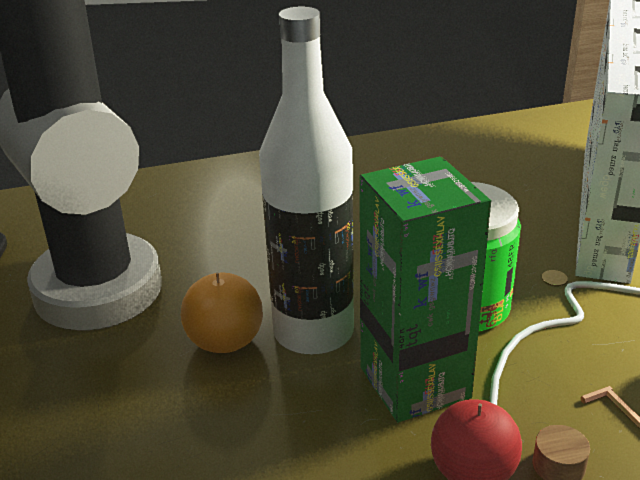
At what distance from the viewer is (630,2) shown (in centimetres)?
92.2

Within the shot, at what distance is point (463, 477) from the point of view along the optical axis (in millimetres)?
595

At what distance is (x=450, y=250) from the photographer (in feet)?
1.978

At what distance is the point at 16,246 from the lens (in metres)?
0.915

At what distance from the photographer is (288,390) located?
716 millimetres

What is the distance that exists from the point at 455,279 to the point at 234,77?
2.594 metres

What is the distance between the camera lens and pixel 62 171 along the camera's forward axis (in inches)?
27.58

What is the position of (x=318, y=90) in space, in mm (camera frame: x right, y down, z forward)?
(-1, -115, 642)

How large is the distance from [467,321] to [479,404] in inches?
2.97

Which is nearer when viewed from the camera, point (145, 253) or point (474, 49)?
point (145, 253)

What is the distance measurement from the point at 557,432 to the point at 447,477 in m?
0.096

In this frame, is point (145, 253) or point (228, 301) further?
point (145, 253)

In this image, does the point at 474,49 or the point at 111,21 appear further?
the point at 111,21

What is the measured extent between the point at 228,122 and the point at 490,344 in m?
2.133

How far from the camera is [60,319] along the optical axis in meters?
0.784

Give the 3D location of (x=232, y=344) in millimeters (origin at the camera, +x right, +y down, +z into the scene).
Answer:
(-77, 91, 730)

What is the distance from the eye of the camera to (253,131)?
272.1 centimetres
